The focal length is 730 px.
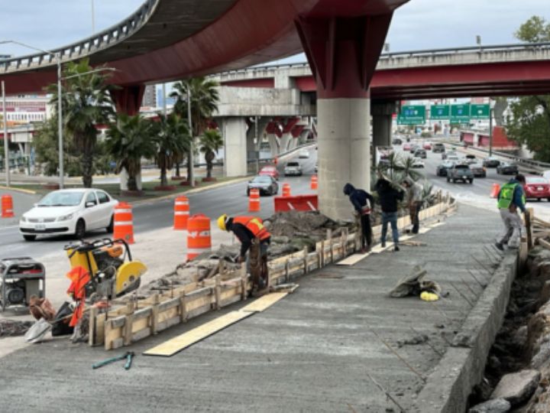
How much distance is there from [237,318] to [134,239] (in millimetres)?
13146

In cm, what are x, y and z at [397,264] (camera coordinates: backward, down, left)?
(-1499, 120, -254)

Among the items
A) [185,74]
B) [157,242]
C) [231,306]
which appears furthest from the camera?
[185,74]

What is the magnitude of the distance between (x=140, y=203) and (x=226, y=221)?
32285 mm

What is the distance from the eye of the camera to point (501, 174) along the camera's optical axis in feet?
255

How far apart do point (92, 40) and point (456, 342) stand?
131ft

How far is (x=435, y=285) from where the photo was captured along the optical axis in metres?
11.8

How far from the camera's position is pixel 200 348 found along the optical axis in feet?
28.0

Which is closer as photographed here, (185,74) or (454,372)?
(454,372)

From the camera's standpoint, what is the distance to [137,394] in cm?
690

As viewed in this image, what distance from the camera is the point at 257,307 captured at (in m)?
10.8

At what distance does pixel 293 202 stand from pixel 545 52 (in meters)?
31.7

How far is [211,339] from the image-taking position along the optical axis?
896cm

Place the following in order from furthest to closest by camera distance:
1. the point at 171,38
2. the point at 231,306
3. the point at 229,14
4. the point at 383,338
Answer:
the point at 171,38, the point at 229,14, the point at 231,306, the point at 383,338

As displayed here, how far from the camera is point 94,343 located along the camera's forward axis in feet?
28.6

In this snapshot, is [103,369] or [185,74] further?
[185,74]

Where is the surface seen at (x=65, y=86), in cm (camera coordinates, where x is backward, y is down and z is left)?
(-4521, -742, 1292)

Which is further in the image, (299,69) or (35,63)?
(299,69)

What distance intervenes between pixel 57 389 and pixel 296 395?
7.67 feet

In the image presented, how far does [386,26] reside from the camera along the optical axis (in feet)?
80.4

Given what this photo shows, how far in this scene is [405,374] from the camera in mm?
7362

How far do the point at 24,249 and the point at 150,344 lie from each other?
13.1m

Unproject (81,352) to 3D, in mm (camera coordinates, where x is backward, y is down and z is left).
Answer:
(-8518, 1692, 2249)
